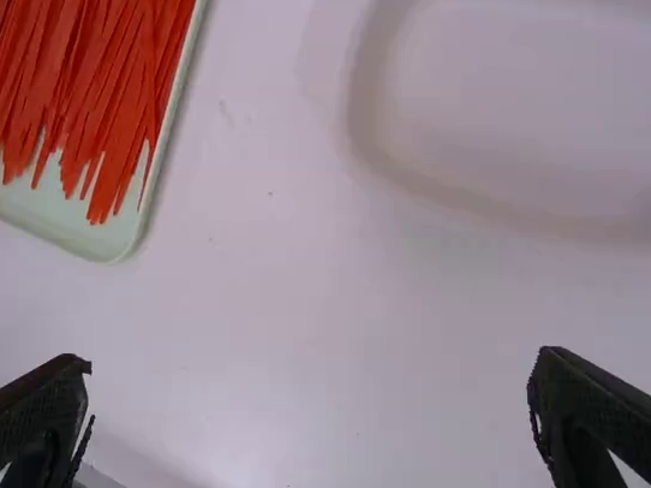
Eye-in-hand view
Query: Need to know: does aligning with the dish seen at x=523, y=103 require a leftward move of the jaws? Yes or no?
Result: No
Query: In the direction the gripper is pointing, how far off is the dish in inches?
Result: I'd say 7.3 inches.
Query: vertical gripper-frame offset to the dish in inches?
Result: Offset is 0.4 inches up.
